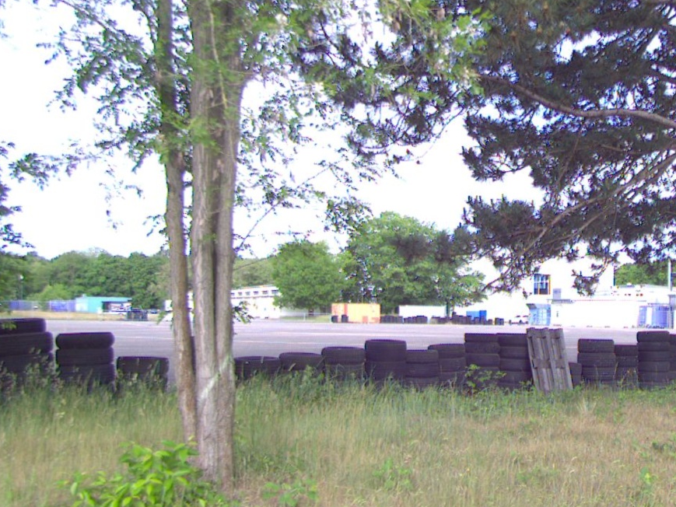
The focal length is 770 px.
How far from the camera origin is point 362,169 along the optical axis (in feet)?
20.2

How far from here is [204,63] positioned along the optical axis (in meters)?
2.99

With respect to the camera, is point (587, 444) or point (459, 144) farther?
point (459, 144)

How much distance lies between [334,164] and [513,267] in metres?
4.95

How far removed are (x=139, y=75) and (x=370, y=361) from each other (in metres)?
8.31

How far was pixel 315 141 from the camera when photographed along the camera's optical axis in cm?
573

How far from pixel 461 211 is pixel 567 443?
15.6 feet

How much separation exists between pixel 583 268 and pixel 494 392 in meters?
2.26

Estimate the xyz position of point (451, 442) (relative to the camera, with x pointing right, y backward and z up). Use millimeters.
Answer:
(989, -6510, -1571)

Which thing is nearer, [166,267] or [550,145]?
[166,267]

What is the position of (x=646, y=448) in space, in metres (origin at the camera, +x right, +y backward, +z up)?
(2.59, -6.02, -1.57)

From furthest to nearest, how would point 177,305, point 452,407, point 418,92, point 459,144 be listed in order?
1. point 459,144
2. point 452,407
3. point 177,305
4. point 418,92

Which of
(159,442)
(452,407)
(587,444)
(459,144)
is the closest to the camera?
(587,444)

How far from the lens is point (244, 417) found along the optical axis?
26.2 feet

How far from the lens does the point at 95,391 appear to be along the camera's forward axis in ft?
28.2

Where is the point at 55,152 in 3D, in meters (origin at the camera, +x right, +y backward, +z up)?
(-2.14, -6.48, 0.73)

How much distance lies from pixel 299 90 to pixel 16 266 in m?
7.02

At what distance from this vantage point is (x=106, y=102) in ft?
20.8

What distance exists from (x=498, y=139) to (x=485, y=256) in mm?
1716

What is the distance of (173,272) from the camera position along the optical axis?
538cm

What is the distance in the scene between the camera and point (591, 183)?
34.7ft

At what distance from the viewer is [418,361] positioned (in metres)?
11.5

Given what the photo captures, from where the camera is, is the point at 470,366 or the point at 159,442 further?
the point at 470,366
